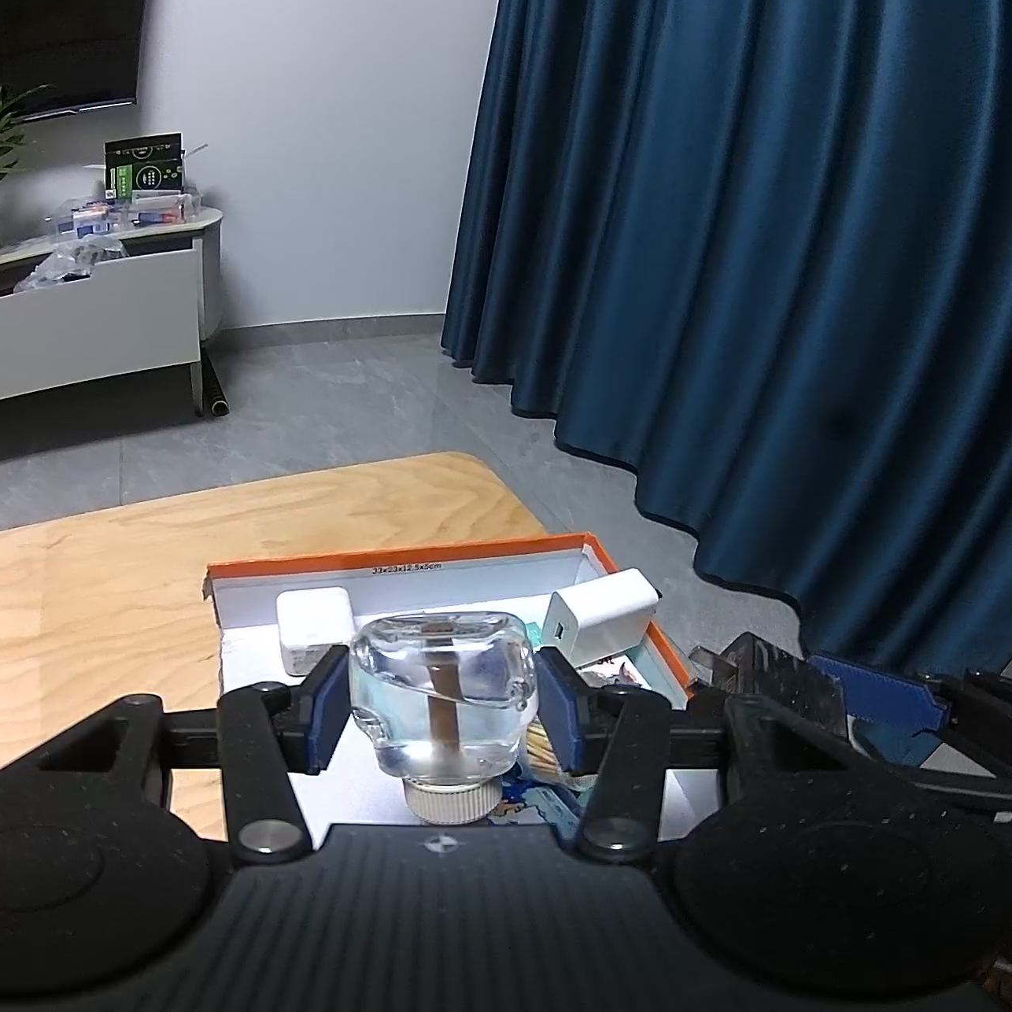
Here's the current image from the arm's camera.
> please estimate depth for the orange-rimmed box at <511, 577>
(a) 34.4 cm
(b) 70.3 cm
a
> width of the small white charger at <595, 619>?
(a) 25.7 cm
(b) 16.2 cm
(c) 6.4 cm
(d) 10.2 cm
c
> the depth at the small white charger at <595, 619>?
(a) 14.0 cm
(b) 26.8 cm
b
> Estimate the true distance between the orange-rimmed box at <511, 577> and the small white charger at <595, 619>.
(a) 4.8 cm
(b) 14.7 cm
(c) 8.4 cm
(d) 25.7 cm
c
